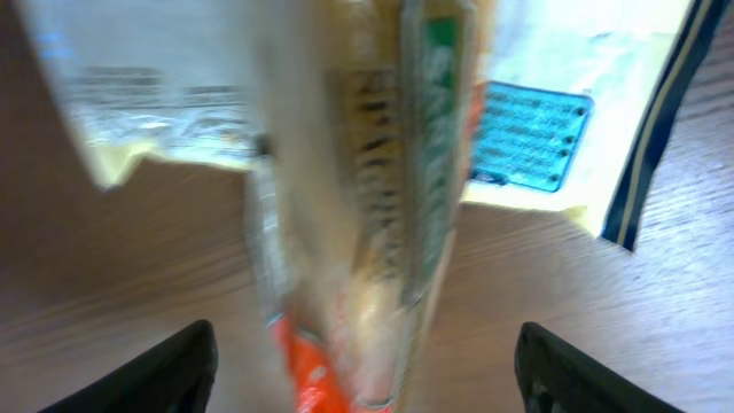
Distance to the spot at pixel (145,158) exceeds distance to the spot at pixel (543,374) by how much?
[A] 16 cm
[B] 7 cm
[C] 10 cm
=> [C] 10 cm
Distance to the spot at pixel (180,228) exceeds distance to the spot at pixel (41,40) by how much?
[A] 14 cm
[B] 8 cm
=> [B] 8 cm
Distance to the spot at pixel (254,352) exceeds distance to the spot at pixel (453,347) by how much?
[A] 3 cm
[B] 5 cm
=> [A] 3 cm
the camera and the spot at pixel (170,266) less than 51 cm apart?
[A] No
[B] Yes
=> [B] Yes
How far does the spot at pixel (543,374) sit from the spot at pixel (180,228)?
[A] 11 cm
[B] 18 cm
[C] 4 cm
[D] 7 cm
=> [B] 18 cm
